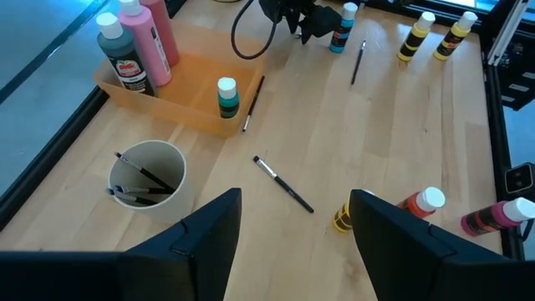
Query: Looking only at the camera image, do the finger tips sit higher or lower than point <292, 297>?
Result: The finger tips are higher in the camera image.
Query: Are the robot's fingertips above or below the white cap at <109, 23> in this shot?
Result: In the shot, the robot's fingertips are below the white cap at <109, 23>.
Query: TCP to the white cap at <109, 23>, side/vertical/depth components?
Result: Should be 22.9 cm to the left, 9.6 cm up and 30.4 cm forward.
